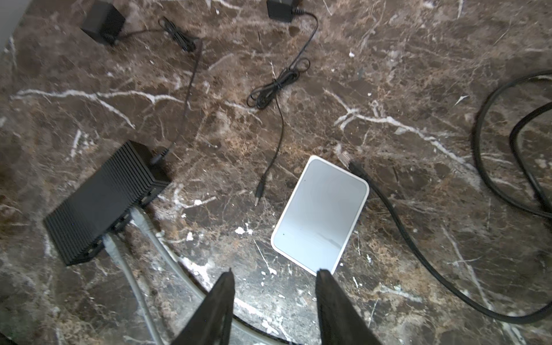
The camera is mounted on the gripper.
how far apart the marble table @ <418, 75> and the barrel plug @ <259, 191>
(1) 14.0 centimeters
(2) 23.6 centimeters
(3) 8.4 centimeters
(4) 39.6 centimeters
2

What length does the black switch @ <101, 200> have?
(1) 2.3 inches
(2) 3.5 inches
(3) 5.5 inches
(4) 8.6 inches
3

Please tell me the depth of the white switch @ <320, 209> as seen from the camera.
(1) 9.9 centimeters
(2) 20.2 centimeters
2

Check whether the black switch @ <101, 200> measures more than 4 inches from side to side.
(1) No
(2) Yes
1

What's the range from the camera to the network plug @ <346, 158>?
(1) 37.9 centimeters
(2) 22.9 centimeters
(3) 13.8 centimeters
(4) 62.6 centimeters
2

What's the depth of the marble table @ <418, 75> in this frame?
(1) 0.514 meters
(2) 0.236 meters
2

